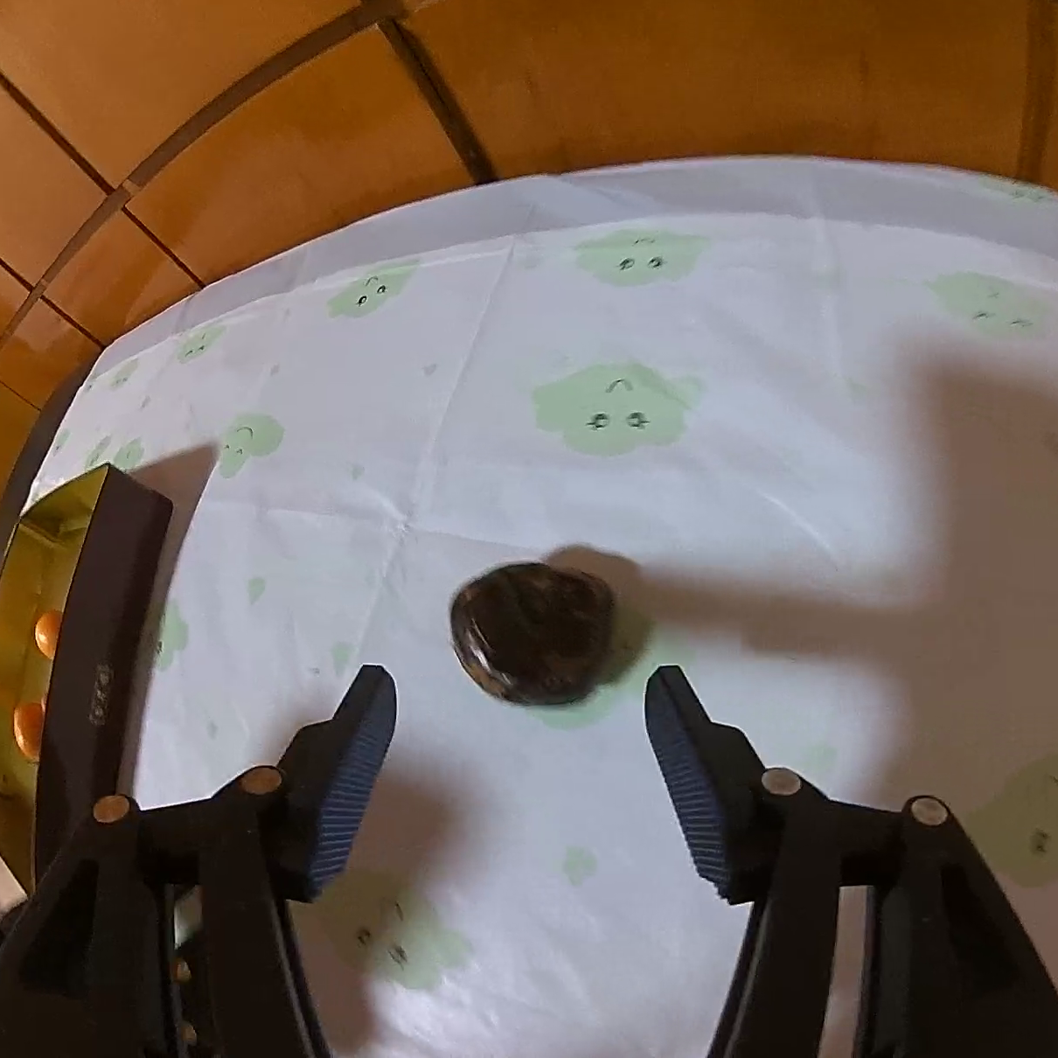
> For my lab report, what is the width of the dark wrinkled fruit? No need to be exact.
Roughly 2 inches.
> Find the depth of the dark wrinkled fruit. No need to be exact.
That's 6 inches.
